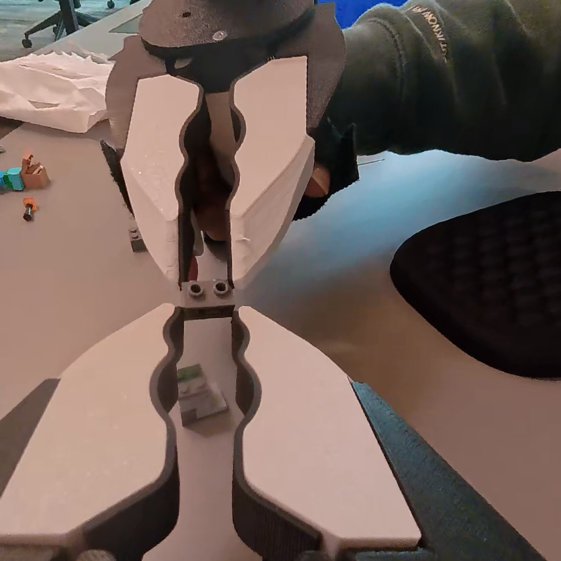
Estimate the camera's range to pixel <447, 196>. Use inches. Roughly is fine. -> Around 15 in.
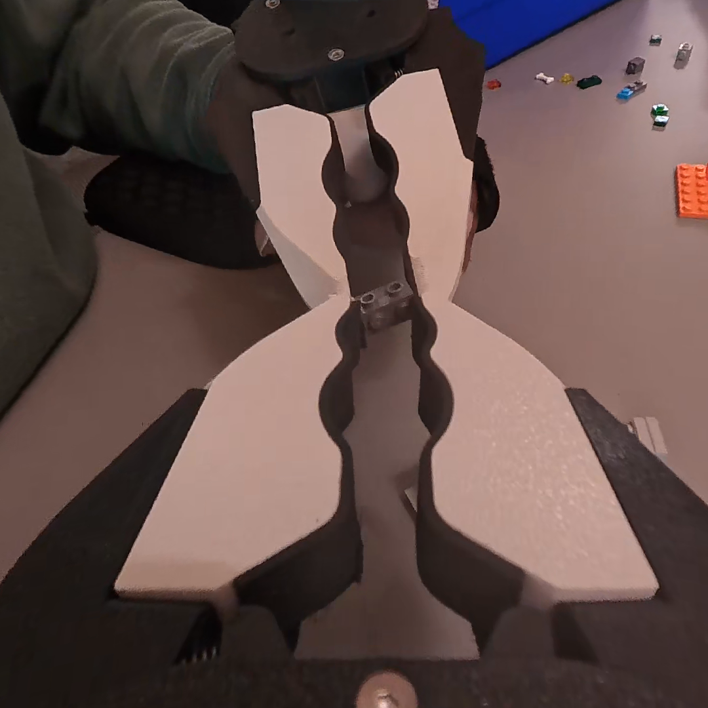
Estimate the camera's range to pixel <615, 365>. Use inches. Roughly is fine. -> Around 9 in.
